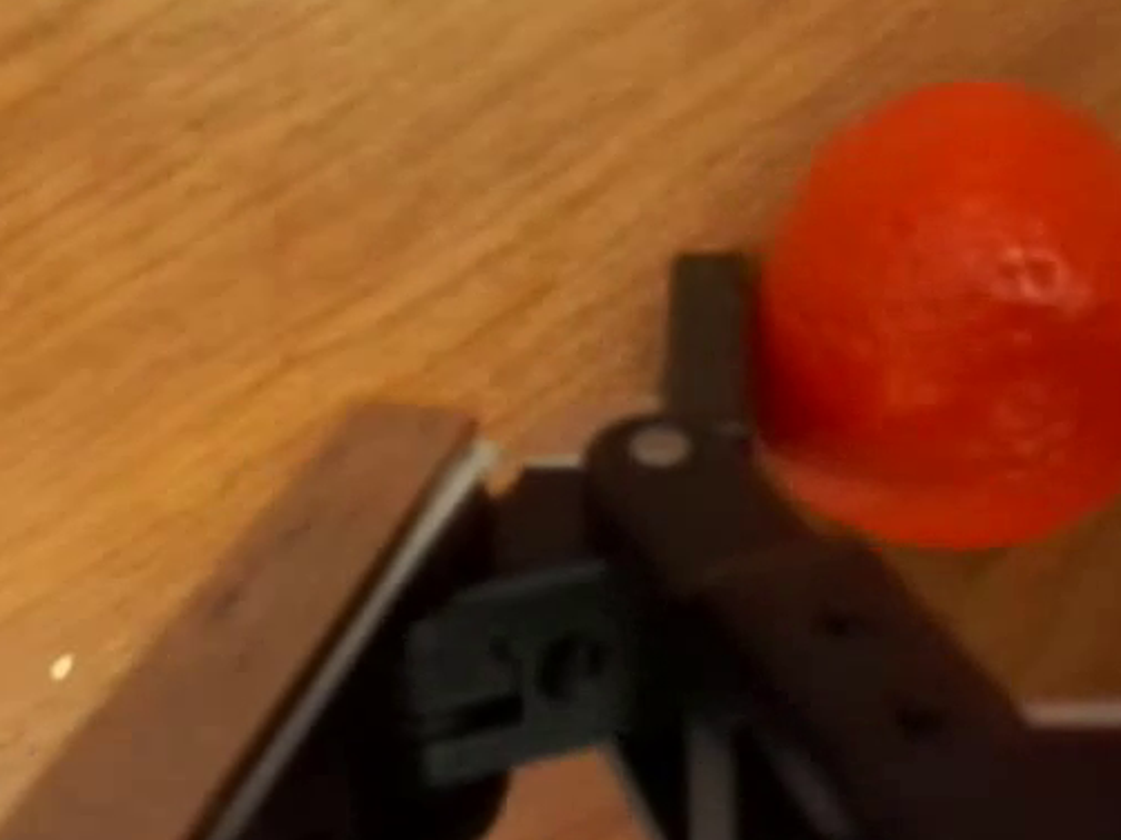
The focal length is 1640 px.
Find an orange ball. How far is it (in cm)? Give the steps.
Position in the image: (985, 318)
Endpoints: (989, 83), (989, 548)
Size in the image = 548 − 83 = 465 px
Actual size ≈ 4.6 cm
Depth = focal length × actual size ÷ size in the image = 1640 × 4.6 ÷ 465 = 16.2 cm
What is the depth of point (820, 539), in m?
0.105
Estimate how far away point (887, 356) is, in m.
0.151
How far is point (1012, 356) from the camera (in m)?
0.150
